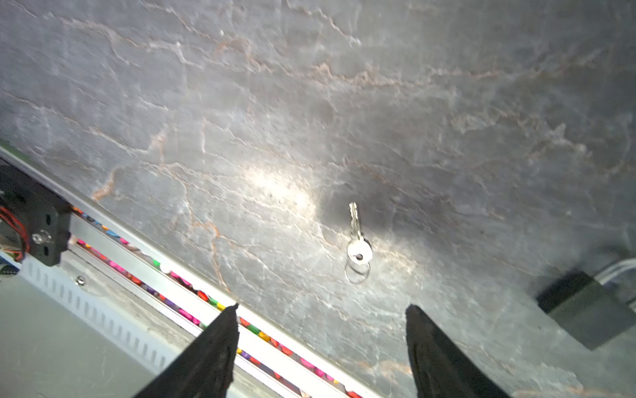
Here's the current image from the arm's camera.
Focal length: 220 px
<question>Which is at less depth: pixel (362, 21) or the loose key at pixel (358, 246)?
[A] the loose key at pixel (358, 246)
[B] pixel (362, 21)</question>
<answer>B</answer>
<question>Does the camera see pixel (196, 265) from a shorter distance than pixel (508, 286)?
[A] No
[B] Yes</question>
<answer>A</answer>
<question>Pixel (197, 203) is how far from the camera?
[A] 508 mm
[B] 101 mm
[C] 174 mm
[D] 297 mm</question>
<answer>C</answer>
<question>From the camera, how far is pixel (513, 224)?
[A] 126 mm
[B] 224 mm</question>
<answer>A</answer>
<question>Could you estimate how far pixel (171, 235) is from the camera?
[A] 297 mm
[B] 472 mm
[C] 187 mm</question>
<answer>C</answer>
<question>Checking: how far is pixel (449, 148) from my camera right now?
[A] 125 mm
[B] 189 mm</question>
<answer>A</answer>
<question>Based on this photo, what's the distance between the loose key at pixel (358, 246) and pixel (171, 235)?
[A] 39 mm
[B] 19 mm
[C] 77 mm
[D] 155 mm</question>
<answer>D</answer>
